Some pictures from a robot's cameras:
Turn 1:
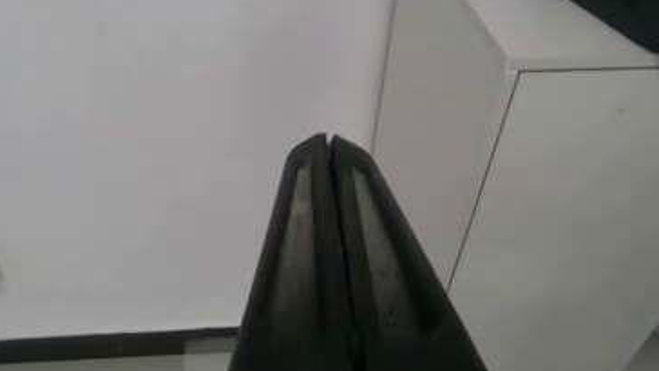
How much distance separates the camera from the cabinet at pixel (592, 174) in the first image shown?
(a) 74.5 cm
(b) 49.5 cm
(b) 49.5 cm
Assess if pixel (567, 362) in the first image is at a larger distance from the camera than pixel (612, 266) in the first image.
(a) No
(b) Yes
(b) Yes
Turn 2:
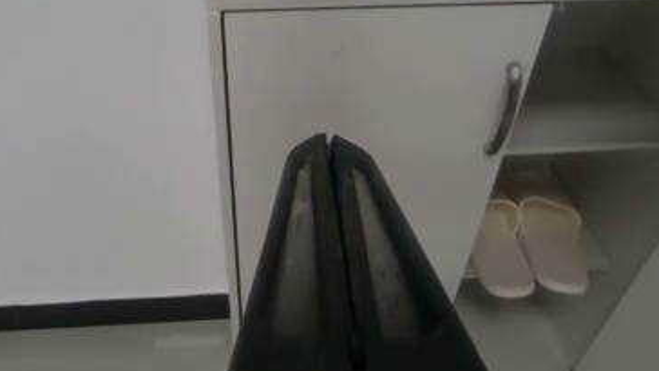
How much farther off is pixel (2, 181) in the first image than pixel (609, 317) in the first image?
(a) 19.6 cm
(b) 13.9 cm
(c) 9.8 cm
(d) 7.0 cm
(b) 13.9 cm
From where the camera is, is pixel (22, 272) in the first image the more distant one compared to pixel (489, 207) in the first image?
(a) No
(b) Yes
(b) Yes
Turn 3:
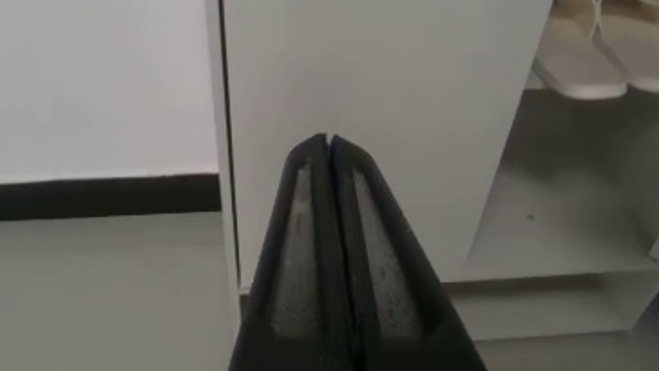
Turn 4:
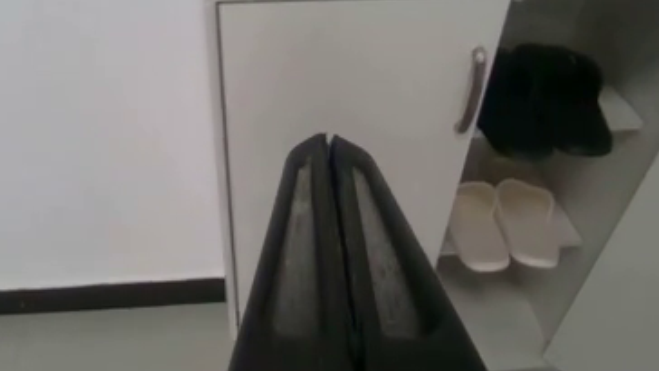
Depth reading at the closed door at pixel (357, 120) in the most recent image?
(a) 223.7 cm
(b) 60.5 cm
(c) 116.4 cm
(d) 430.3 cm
(b) 60.5 cm
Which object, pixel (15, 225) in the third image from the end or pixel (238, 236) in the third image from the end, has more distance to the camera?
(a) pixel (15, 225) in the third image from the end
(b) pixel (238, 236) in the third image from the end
(a) pixel (15, 225) in the third image from the end
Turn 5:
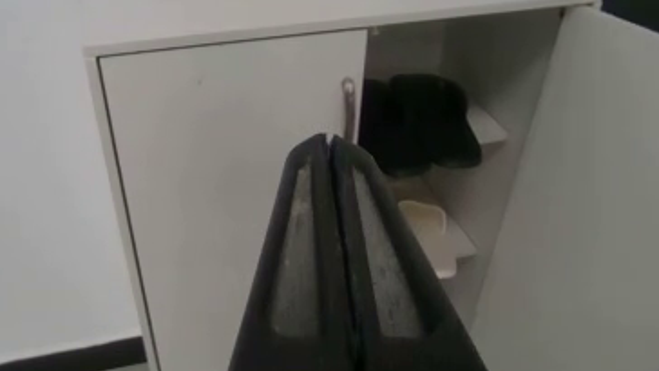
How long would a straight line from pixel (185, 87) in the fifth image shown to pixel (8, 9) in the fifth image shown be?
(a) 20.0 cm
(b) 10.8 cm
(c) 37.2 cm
(c) 37.2 cm
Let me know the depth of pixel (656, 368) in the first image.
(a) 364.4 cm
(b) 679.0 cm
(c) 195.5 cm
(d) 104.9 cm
(d) 104.9 cm
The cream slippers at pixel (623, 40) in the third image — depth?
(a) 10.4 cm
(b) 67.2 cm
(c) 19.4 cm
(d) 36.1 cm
(b) 67.2 cm
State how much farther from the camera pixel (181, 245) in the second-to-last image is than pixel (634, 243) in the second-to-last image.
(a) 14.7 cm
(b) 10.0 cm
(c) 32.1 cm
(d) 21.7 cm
(c) 32.1 cm
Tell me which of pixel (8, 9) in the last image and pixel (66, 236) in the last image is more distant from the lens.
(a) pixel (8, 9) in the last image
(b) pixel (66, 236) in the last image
(b) pixel (66, 236) in the last image
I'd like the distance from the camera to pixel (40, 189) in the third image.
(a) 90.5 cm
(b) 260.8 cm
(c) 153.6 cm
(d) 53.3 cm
(a) 90.5 cm
